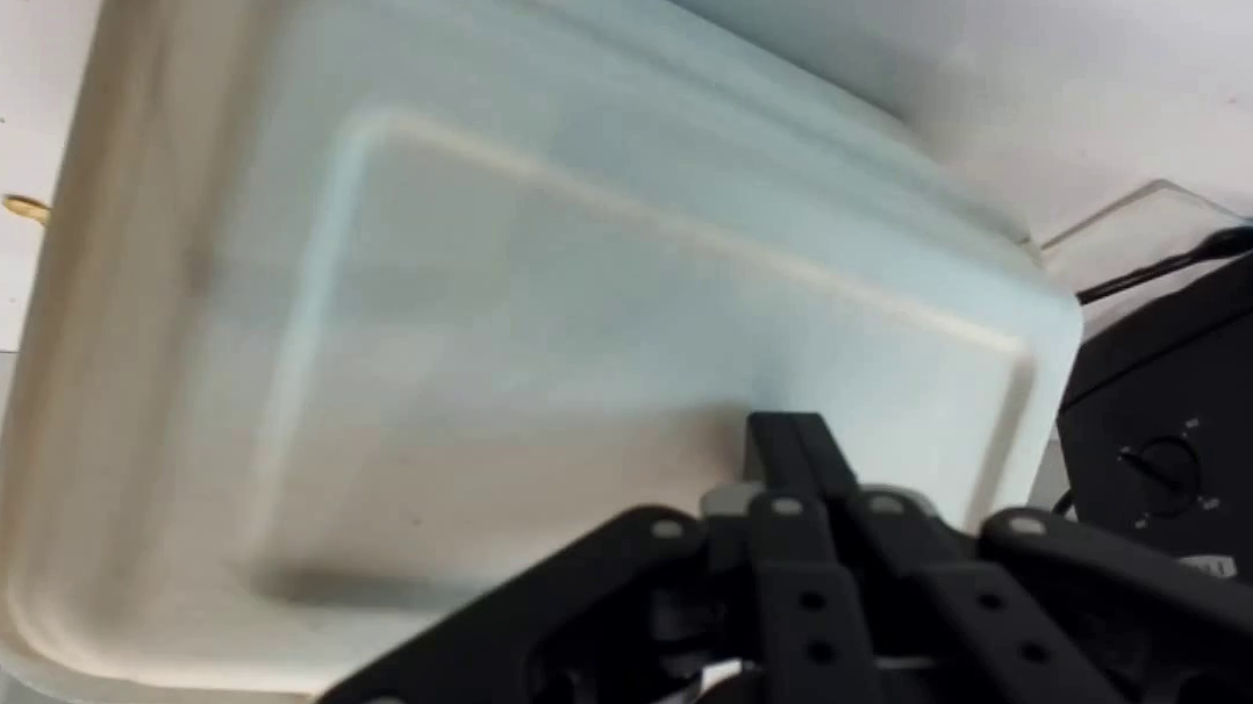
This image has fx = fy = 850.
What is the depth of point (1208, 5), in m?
0.227
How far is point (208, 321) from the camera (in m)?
0.127
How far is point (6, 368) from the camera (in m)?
0.414
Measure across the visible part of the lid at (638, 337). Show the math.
True size ≈ 20.8 cm
Endpoints: (24, 337), (1078, 337)
Size in pixels = 1078 − 24 = 1054 px
